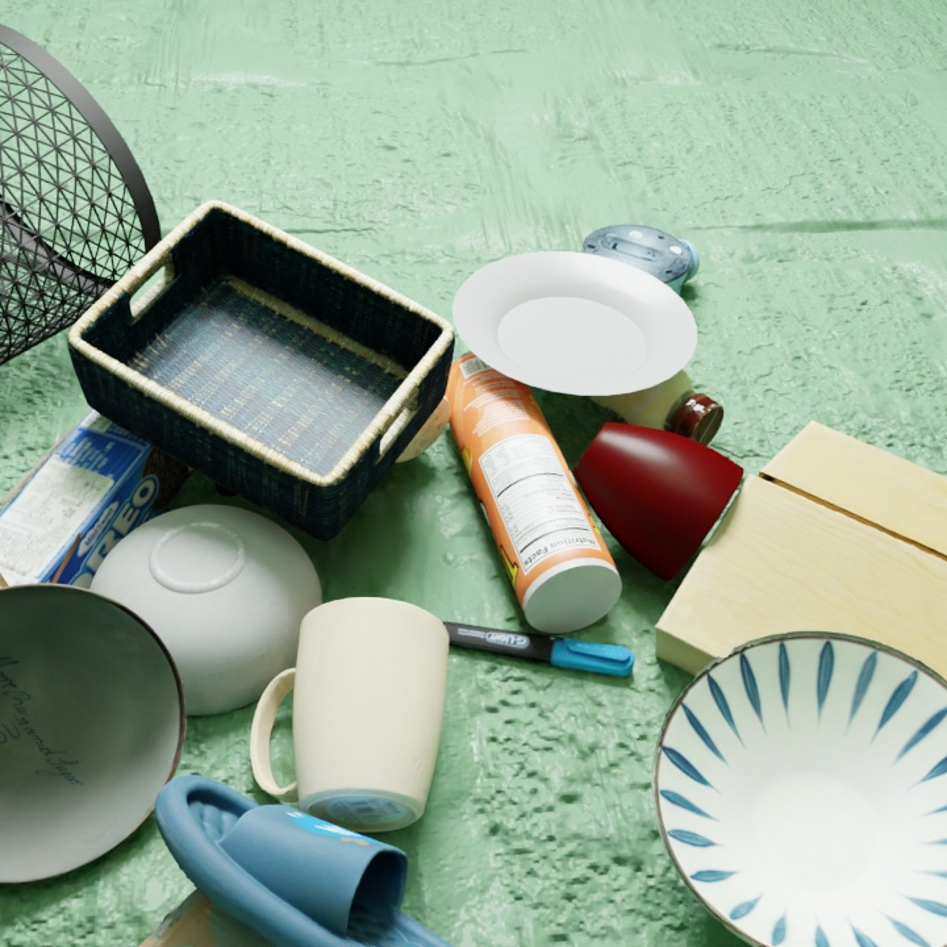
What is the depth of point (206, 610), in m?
0.67
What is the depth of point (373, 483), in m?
0.82
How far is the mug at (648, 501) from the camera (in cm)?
77.7
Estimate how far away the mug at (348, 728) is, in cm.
64.5
